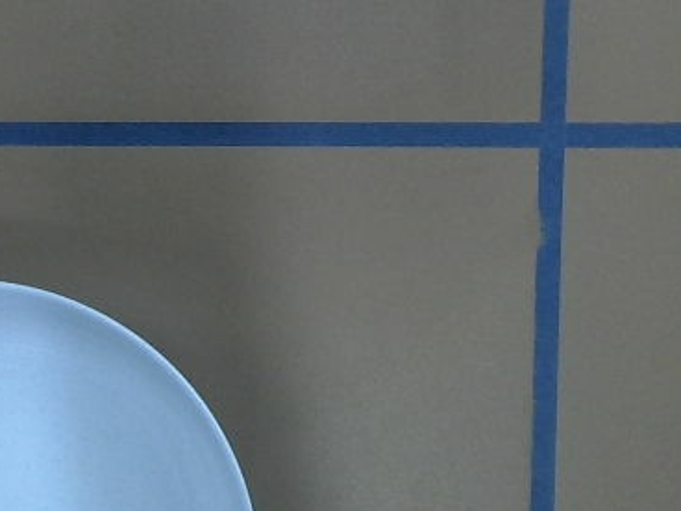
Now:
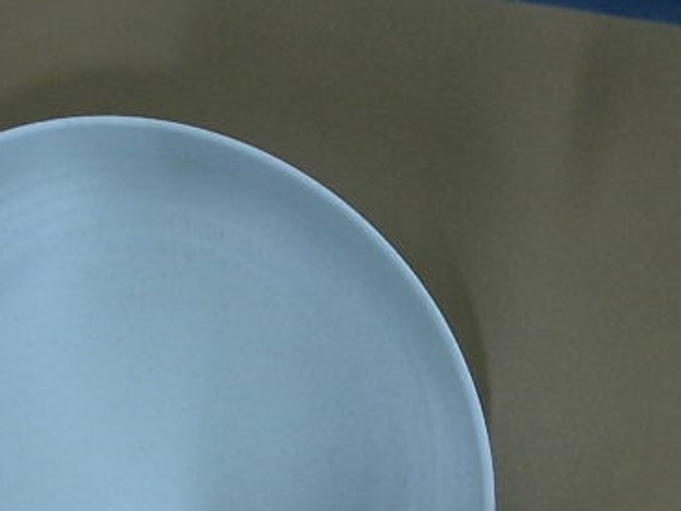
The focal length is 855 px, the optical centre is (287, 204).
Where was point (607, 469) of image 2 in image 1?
[349, 478]
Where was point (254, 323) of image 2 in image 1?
[67, 418]
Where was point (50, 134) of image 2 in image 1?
out of view
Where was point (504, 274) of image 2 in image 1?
[248, 347]
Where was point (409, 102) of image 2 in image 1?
[156, 232]
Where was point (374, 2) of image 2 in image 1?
[118, 163]
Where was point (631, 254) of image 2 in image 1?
[334, 316]
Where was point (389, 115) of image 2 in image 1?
[143, 244]
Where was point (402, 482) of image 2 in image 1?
out of view
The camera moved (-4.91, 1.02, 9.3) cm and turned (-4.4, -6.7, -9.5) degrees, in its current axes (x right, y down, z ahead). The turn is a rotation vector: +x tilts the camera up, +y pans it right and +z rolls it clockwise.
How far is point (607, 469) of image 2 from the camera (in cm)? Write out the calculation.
Match in image 1: (349, 478)
Lens distortion: small
With the camera's turn undone = (349, 478) rotated by (4.4, 6.7, 9.5) degrees = (407, 425)
Shift in x = 407 - 607 = -200 px
Pixels from centre = 407 - 287 = 120 px
Depth = (focal length * move right - pixels from centre * move ahead) / shift = (855 * (-4.91) - 120 * 9.3) / (-200) = (-4198.05 - 1116) / (-200) = -5314.05 / (-200) = 26.6 cm
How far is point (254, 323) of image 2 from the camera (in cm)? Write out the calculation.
Match in image 1: (67, 418)
Lens distortion: small
With the camera's turn undone = (67, 418) rotated by (4.4, 6.7, 9.5) degrees = (147, 316)
Shift in x = 147 - 254 = -107 px
Pixels from centre = 147 - 287 = -140 px
Depth = (focal length * move right - pixels from centre * move ahead) / shift = (855 * (-4.91) - (-140) * 9.3) / (-107) = (-4198.05 - (-1302)) / (-107) = -2896.05 / (-107) = 27.1 cm
